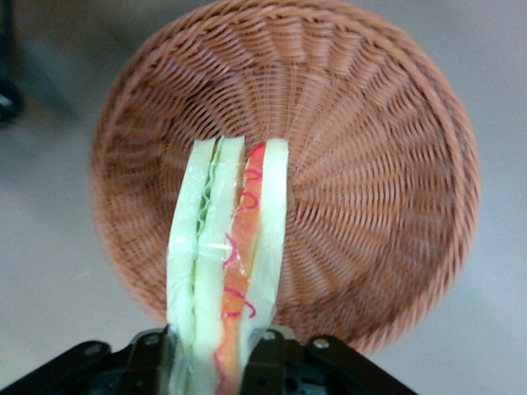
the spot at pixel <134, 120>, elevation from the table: 1.6in
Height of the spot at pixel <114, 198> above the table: 1.8in
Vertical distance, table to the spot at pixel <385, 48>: 1.8in
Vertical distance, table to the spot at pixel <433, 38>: 0.0in
